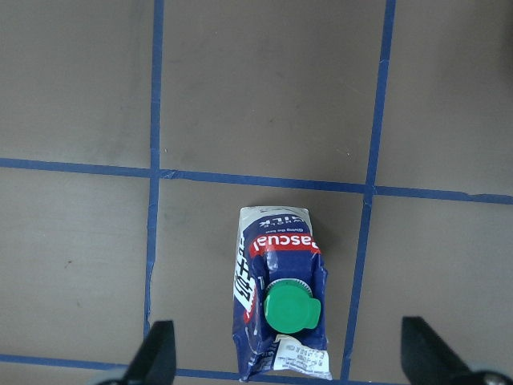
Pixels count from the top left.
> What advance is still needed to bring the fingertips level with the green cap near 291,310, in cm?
6.8
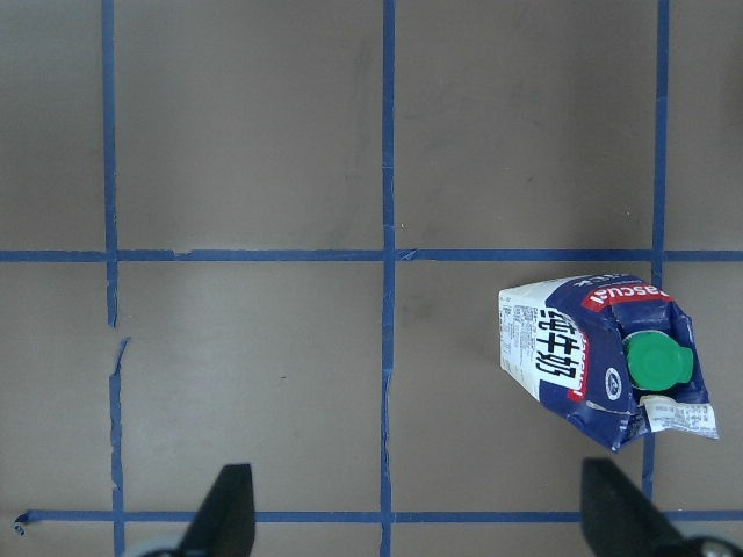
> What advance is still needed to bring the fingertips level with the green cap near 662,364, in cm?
13.0
